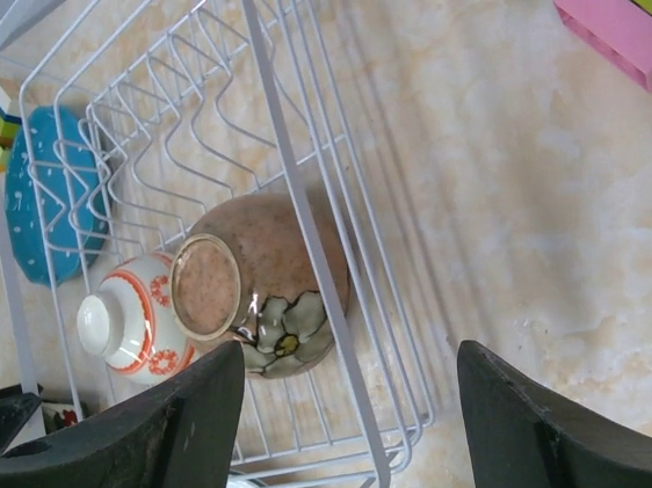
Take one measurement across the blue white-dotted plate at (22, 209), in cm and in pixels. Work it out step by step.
Physical size ~ 19.1 cm
Edge pixels: (36, 109), (68, 277)
Apparent size = sqrt((68 - 36)**2 + (277 - 109)**2) = 171 px
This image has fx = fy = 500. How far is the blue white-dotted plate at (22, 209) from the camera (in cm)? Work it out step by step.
Depth = focal length * physical size / apparent size = 500 * 19.1 / 171 = 55.8 cm
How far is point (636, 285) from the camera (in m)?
0.263
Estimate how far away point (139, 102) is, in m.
0.489
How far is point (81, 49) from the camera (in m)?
0.541
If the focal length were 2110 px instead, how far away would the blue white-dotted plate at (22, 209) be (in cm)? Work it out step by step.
Depth = focal length * physical size / apparent size = 2110 * 19.1 / 171 = 235.7 cm
